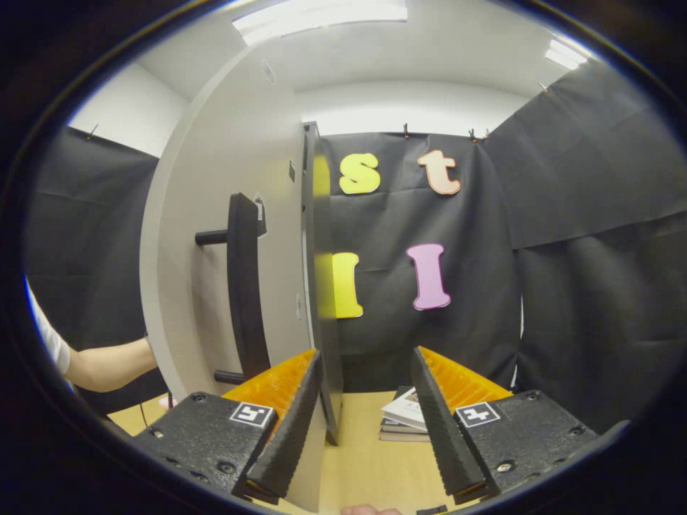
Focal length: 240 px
Q: Checking: how far is the spot at pixel (538,254) from the spot at pixel (454,111)? (Unit: inches) Reply in plain English.
A: Just about 38.8 inches.
Q: What is the depth value of the spot at pixel (401,114)? (Unit: inches) Reply in plain English.
A: That's 38.1 inches.
Q: Is the spot at pixel (464,174) or is the spot at pixel (328,97) the farther one from the camera? Reply in plain English.
A: The spot at pixel (328,97), by depth.
Q: What depth does the camera see the spot at pixel (343,247) at? (Unit: inches) Reply in plain English.
A: Maybe 35.1 inches.
Q: How far does the spot at pixel (538,254) lie from the point of view of this shot? (Unit: inches) Reply in plain English.
A: 24.2 inches or so.
Q: Tell me the distance between the camera and the spot at pixel (454,111). (Unit: inches) Reply in plain English.
A: The spot at pixel (454,111) sits about 36.3 inches away.
